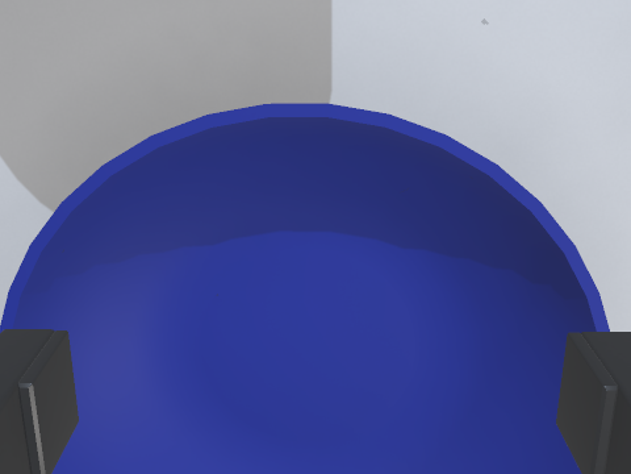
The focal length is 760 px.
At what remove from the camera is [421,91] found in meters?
0.200

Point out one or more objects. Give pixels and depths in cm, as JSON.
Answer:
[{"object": "bowl", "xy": [308, 303], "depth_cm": 21.6}]

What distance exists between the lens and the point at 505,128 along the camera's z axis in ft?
0.666

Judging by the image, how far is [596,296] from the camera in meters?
0.177

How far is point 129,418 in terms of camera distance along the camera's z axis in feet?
0.722

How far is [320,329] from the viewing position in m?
0.219

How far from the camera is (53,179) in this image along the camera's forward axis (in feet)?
0.693

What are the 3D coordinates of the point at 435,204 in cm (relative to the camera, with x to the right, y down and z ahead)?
(3.1, -0.8, 19.4)

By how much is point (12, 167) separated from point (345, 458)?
13.0 centimetres

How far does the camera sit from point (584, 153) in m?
0.204

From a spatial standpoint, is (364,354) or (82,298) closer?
(82,298)

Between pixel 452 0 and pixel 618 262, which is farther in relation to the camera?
pixel 618 262

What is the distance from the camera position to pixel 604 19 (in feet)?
0.634

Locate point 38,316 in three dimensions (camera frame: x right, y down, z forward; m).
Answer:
(-0.070, 0.020, 0.191)

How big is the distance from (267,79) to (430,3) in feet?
0.152

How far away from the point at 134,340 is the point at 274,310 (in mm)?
41

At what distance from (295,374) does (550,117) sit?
0.102 metres
